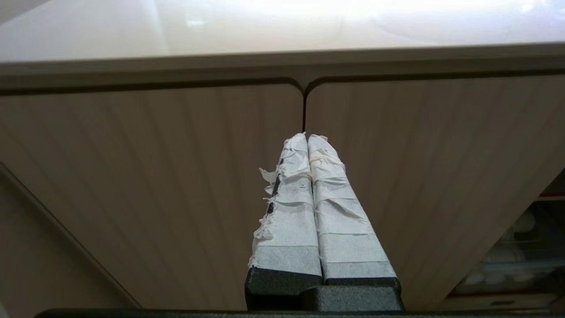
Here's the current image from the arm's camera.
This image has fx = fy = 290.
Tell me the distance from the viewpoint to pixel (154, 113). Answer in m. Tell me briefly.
The distance from the camera to pixel (154, 113) is 0.338 m.
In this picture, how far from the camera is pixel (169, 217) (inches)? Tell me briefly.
In camera coordinates, pixel (169, 217) has a depth of 18.7 in.
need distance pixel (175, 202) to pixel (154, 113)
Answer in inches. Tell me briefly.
Taking depth into account, pixel (175, 202) and pixel (154, 113) are 6.5 in apart.
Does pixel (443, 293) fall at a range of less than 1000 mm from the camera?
yep
